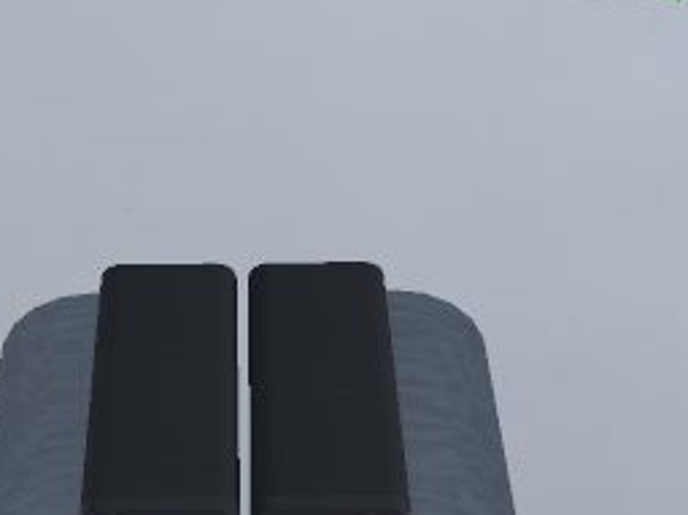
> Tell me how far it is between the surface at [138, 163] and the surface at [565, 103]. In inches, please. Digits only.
4.4
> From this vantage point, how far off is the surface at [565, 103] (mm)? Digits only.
379
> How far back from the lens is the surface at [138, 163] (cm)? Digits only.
40.4
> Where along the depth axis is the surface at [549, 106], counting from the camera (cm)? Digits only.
38.0
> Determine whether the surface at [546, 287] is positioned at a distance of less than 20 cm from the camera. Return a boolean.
false
